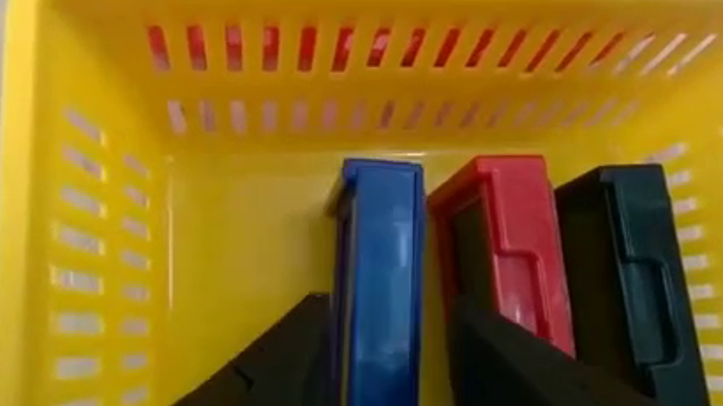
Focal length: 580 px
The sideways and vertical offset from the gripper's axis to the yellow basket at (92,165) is 56 mm to the left and 28 mm up.
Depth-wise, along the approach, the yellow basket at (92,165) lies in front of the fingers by 6 mm.
